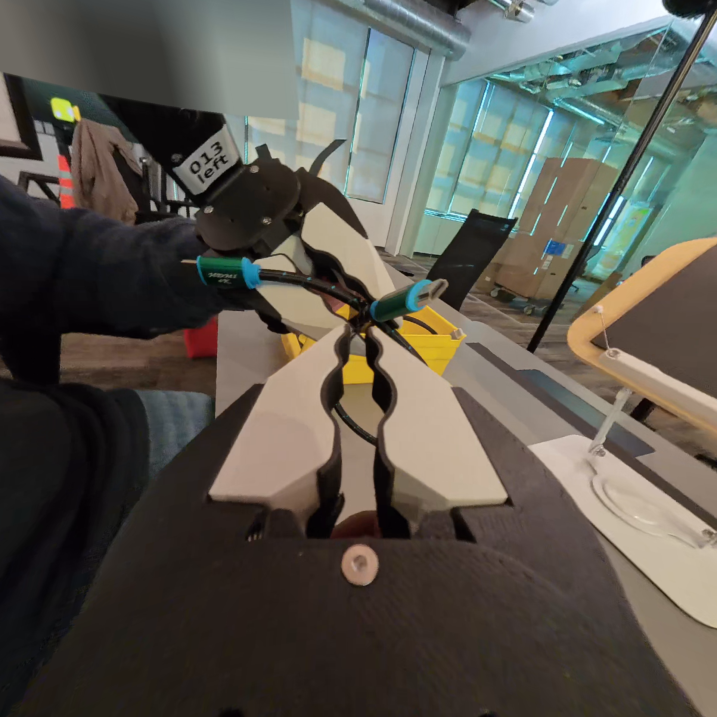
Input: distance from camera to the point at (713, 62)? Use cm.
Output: 249.5 cm.
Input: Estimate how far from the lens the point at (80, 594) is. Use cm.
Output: 20.2 cm.
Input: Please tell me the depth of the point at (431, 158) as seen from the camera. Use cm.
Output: 471.0 cm.
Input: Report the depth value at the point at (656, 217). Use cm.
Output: 366.0 cm.
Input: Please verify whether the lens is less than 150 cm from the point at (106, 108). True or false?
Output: False.
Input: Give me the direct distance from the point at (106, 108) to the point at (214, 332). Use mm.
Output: 2561 mm.
